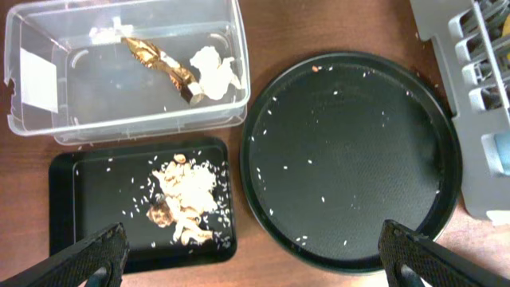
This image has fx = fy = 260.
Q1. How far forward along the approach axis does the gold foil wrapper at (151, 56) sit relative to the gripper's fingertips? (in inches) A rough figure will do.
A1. Estimated 15 in.

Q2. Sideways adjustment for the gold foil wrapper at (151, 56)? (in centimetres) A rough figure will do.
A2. Close to 17 cm to the left.

